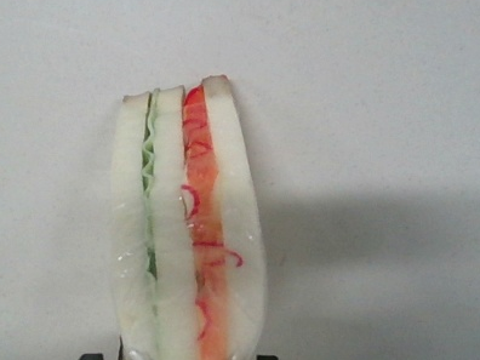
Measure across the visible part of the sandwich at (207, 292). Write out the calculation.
Actual size ≈ 4.9 cm
Endpoints: (114, 300), (265, 288)
Size in pixels = √((265 − 114)² + (300 − 288)²) = 151 px
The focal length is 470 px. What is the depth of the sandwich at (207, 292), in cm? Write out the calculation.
Depth = focal length × actual size ÷ size in pixels = 470 × 4.9 ÷ 151 = 15.3 cm
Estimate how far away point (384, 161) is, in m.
0.21
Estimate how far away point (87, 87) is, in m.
0.20
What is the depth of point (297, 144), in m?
0.21
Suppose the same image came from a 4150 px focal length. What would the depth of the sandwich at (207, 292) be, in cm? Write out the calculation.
Depth = focal length × actual size ÷ size in pixels = 4150 × 4.9 ÷ 151 = 134.7 cm
